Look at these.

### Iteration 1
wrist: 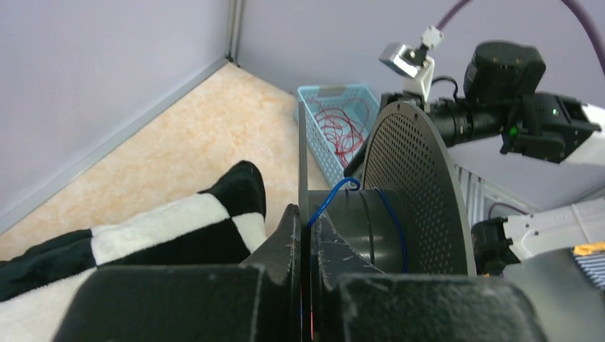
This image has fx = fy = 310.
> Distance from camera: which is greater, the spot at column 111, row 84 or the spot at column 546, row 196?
spot at column 546, row 196
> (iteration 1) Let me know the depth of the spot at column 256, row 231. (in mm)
411

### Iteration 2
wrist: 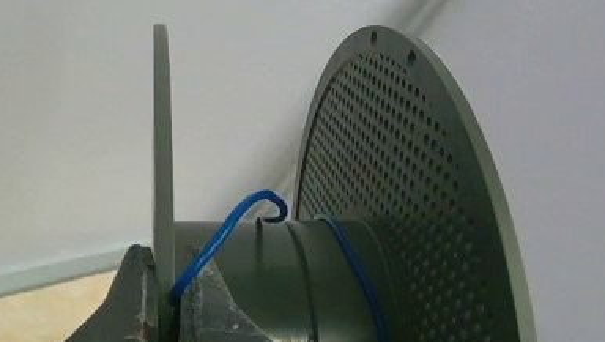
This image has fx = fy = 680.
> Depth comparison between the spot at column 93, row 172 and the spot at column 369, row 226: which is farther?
spot at column 93, row 172
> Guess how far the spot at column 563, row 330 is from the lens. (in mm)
868
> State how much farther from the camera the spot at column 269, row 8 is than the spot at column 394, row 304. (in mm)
533
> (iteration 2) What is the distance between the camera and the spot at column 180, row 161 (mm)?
808

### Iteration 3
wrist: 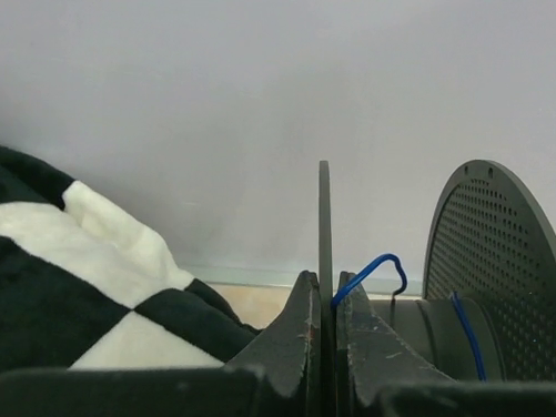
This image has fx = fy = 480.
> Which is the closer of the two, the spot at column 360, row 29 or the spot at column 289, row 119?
spot at column 360, row 29

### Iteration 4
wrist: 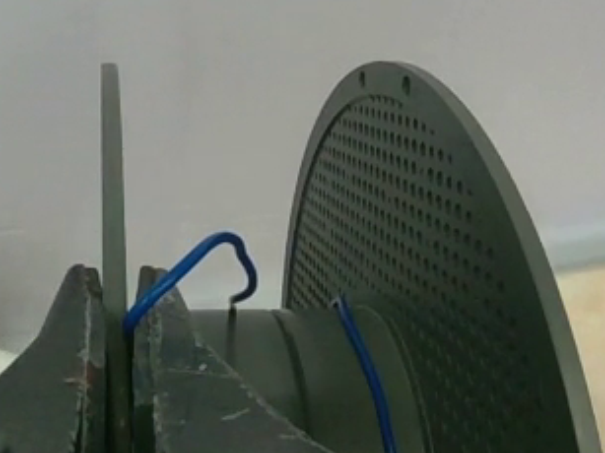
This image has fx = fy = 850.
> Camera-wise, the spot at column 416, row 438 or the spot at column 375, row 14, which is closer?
spot at column 416, row 438
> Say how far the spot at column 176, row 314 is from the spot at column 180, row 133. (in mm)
401
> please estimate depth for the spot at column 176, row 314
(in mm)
118
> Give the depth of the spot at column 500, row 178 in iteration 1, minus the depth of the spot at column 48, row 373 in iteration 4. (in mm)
757

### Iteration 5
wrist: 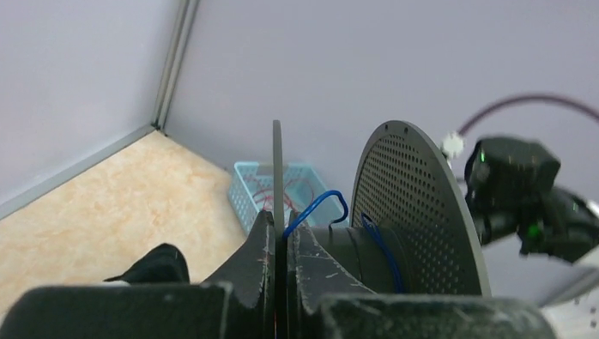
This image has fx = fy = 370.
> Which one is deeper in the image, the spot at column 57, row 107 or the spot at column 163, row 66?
spot at column 163, row 66
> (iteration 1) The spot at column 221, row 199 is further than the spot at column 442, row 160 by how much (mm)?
281
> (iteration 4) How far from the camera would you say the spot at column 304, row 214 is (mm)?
257
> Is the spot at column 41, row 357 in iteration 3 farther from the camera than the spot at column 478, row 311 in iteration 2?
Yep.
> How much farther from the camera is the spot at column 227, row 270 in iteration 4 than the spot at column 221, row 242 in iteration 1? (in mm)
249
